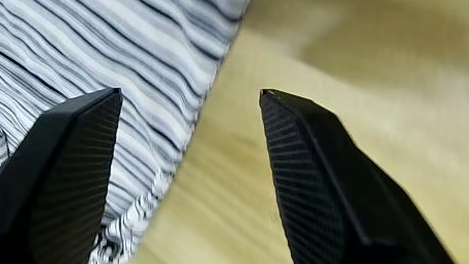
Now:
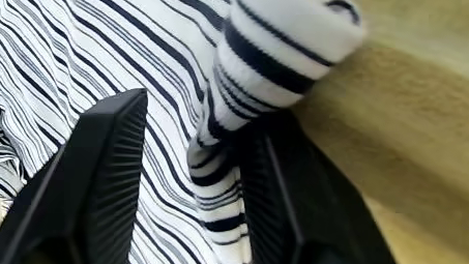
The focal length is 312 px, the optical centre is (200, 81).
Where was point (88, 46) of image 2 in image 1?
out of view
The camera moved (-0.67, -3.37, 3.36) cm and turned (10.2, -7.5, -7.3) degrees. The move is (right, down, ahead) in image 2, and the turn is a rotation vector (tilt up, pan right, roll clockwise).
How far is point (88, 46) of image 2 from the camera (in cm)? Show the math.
In image 1: out of view, so can't triangulate
Estimated depth ≈ 15.3 cm
